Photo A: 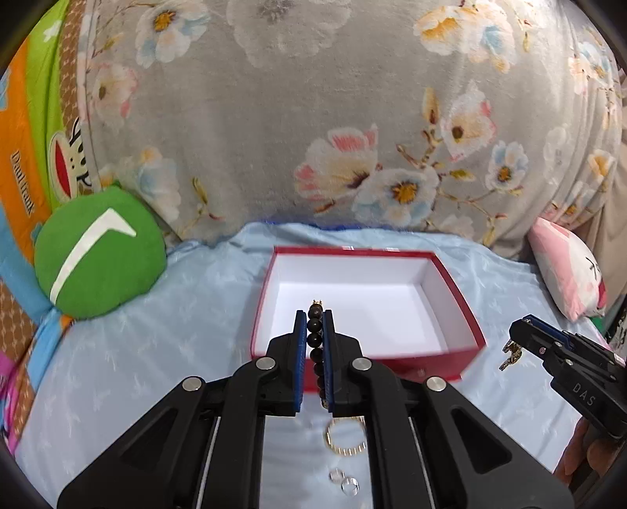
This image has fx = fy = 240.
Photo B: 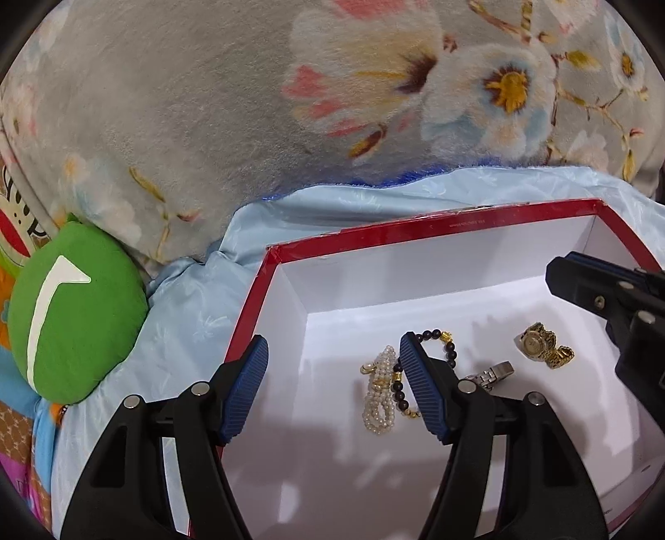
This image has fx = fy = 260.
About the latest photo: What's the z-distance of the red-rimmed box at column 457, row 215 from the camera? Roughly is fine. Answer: The camera is separated from the red-rimmed box at column 457, row 215 by 0.17 m.
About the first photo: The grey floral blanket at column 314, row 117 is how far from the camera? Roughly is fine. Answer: The estimated depth of the grey floral blanket at column 314, row 117 from the camera is 0.41 m.
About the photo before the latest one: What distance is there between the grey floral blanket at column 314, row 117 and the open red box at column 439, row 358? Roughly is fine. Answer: Measured in 3D, the distance from the grey floral blanket at column 314, row 117 to the open red box at column 439, row 358 is 0.45 m.
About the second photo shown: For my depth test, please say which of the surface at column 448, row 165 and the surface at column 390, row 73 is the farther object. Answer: In terms of distance to the camera, between the surface at column 448, row 165 and the surface at column 390, row 73 the larger belongs to the surface at column 448, row 165.
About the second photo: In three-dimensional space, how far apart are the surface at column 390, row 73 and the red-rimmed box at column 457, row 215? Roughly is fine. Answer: Measured in 3D, the distance from the surface at column 390, row 73 to the red-rimmed box at column 457, row 215 is 0.16 m.
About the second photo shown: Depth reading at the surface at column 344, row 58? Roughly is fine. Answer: Along the camera's viewing axis, the surface at column 344, row 58 is 0.19 m out.
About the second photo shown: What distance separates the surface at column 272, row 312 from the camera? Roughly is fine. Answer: The surface at column 272, row 312 sits 0.19 m from the camera.
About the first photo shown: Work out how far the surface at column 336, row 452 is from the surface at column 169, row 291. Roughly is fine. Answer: From the surface at column 336, row 452 to the surface at column 169, row 291 it is 0.43 m.
